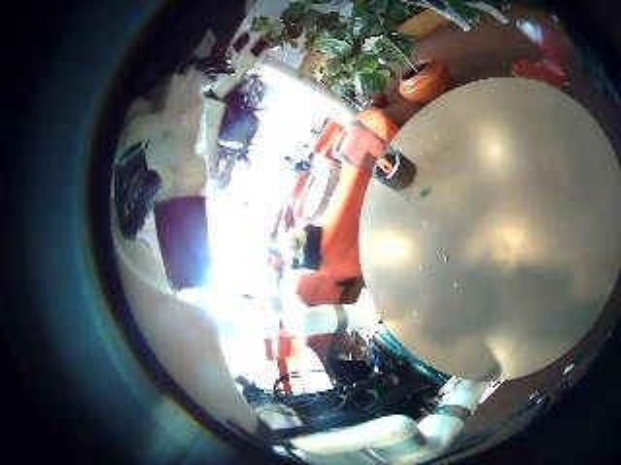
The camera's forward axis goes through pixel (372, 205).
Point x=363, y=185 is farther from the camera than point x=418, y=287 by 0.76 m.
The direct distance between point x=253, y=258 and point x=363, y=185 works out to 4.23 m.
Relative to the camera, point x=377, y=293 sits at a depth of 0.42 m.
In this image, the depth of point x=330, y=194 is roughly 2.25 m.
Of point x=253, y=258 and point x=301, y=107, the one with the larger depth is point x=301, y=107.
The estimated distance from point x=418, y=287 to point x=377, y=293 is 0.15 m.
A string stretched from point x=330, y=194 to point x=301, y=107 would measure 3.79 m.
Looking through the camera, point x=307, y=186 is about 3.36 m away.
